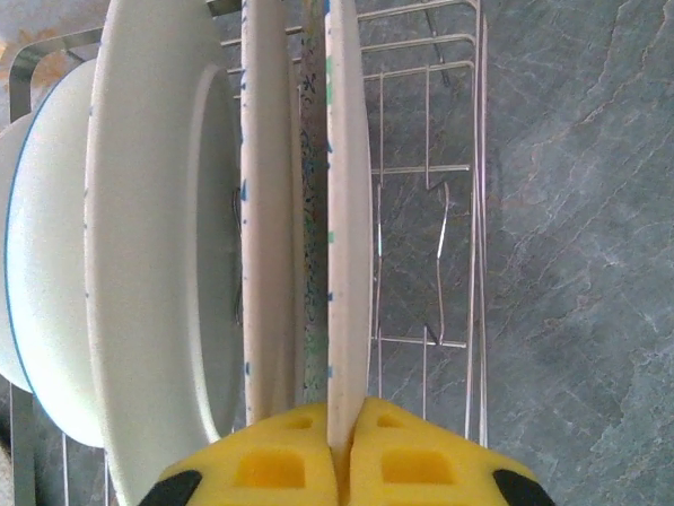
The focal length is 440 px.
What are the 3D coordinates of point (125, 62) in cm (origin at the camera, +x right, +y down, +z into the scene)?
(-5.1, -4.6, 10.6)

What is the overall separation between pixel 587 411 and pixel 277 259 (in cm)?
25.7

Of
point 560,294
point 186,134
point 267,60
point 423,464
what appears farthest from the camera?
point 560,294

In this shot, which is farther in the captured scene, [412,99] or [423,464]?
[412,99]

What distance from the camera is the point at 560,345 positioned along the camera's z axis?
0.270 metres

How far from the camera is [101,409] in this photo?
3.85 inches

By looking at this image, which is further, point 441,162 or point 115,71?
point 441,162

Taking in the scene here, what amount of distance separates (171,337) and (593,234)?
246 mm

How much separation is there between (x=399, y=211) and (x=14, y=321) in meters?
0.226

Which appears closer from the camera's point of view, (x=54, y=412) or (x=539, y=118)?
(x=54, y=412)

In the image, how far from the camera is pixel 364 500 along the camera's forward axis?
57mm

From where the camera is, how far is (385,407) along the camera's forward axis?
8.6cm

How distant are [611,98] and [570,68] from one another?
0.099ft

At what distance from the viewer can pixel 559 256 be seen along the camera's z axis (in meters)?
0.269

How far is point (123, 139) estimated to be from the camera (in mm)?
103

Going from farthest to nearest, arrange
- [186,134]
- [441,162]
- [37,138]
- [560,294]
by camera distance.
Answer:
[441,162]
[560,294]
[37,138]
[186,134]

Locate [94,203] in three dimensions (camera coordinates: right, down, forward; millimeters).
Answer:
(-51, -10, 93)

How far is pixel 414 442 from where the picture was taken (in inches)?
2.82

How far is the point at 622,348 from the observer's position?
257 millimetres

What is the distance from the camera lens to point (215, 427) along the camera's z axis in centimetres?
15.5

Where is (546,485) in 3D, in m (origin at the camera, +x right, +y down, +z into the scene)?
(0.133, 0.147, 0.275)

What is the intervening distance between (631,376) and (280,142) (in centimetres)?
26.3

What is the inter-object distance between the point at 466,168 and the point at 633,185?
3.80 inches
